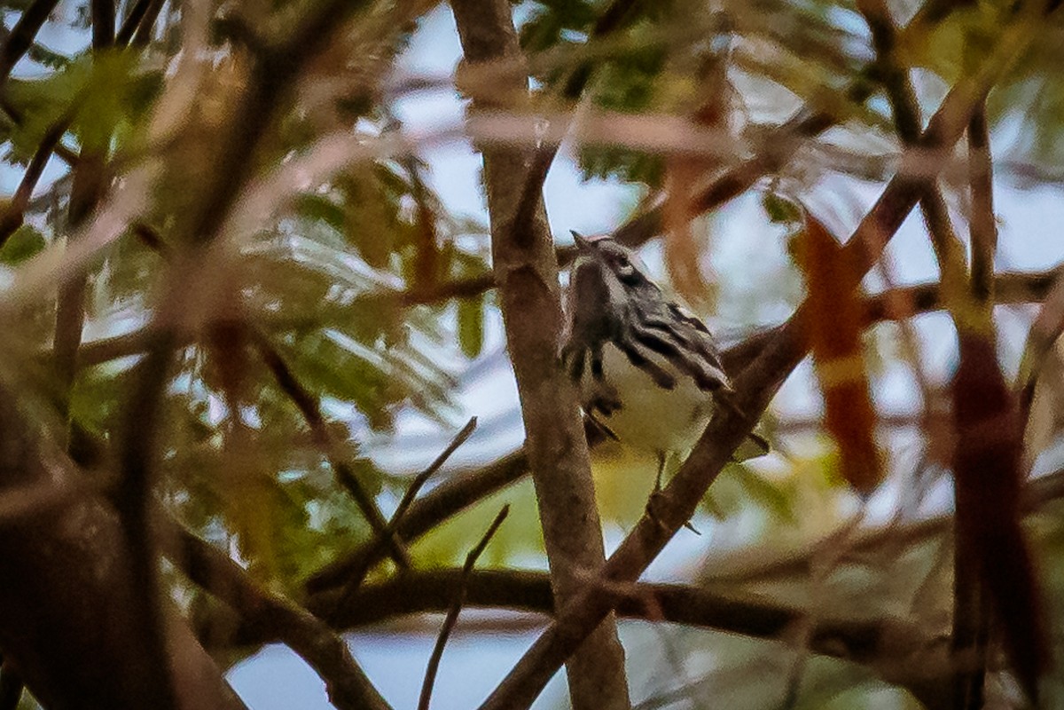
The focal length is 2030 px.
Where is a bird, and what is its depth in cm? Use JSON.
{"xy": [640, 358], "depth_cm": 72.5}
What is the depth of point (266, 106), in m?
0.364
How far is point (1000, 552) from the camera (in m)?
0.374
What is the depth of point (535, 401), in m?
0.643
